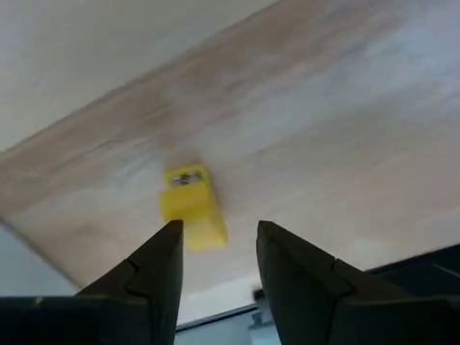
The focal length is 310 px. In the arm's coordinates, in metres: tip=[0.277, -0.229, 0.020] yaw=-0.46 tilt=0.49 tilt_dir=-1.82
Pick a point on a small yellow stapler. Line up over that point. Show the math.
Small yellow stapler: at (193, 204)
Where the gripper would land: (213, 214)
Offset right in the picture ≈ -0.007 m
Offset up in the picture ≈ 0.003 m
Picture right, in the arm's axes = (cos(yaw), sin(yaw)) = (cos(-0.46), sin(-0.46)) = (0.896, -0.444)
Picture up, in the arm's axes = (-sin(yaw), cos(yaw)) = (0.444, 0.896)
Move = offset right * picture right + offset up * picture up = -0.007 * (0.896, -0.444) + 0.003 * (0.444, 0.896) = (-0.005, 0.006) m
Target = tip + move = (0.277, -0.229) + (-0.005, 0.006) = (0.272, -0.223) m
Length of the move = sqrt((-0.005)^2 + 0.006^2) = 0.008 m
Already lined up (within 0.02 m)? 0.008 < 0.02, so yes
